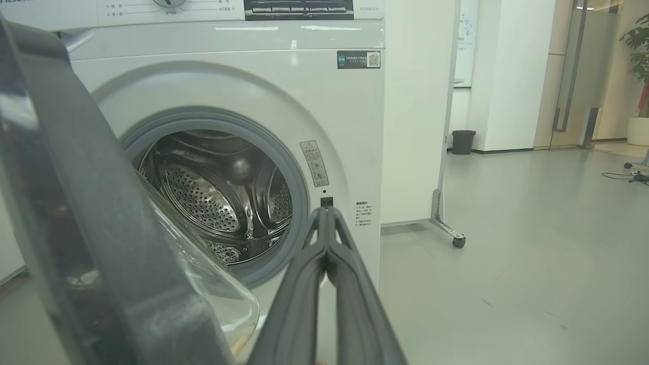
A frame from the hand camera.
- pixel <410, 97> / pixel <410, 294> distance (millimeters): 775
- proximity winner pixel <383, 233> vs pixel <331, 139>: pixel <331, 139>
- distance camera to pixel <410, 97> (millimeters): 1065
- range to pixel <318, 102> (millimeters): 369
